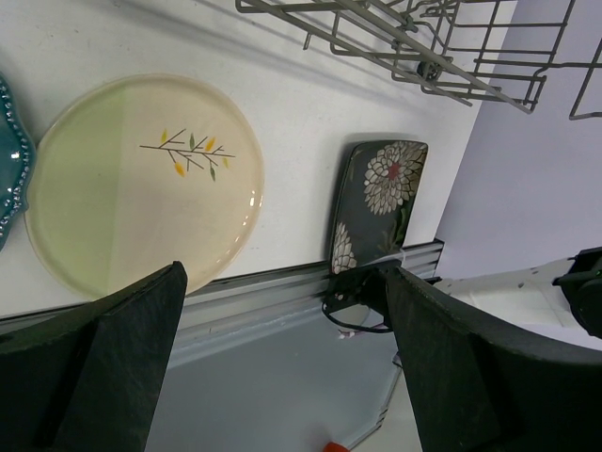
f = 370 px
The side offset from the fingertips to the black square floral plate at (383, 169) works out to 13 cm to the right.
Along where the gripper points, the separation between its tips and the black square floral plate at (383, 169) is 33 cm.
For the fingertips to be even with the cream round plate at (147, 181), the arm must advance 15 cm.
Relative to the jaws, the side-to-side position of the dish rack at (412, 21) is 14 cm to the right.
